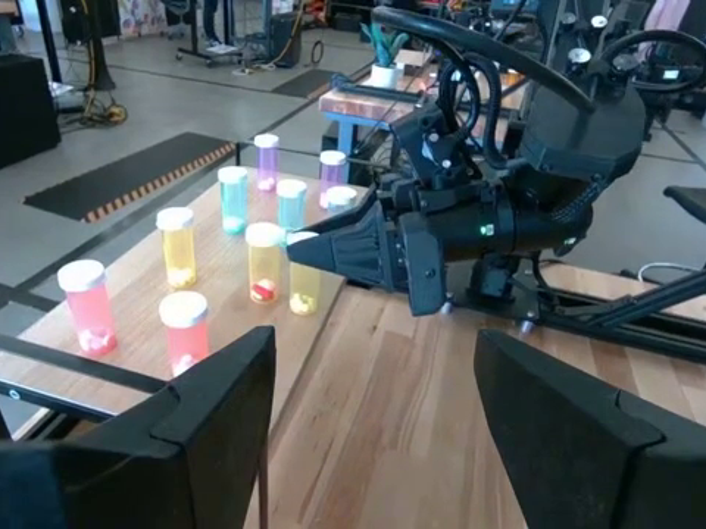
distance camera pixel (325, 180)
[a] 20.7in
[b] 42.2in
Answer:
a
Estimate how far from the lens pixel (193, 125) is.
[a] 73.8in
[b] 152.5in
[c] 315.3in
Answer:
b
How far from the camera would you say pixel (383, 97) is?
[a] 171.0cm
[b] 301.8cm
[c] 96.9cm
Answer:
a
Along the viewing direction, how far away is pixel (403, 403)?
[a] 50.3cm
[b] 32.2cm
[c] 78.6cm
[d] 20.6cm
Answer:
a
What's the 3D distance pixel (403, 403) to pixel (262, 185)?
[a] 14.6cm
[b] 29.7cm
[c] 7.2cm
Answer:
b
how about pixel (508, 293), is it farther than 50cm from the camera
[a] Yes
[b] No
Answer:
a
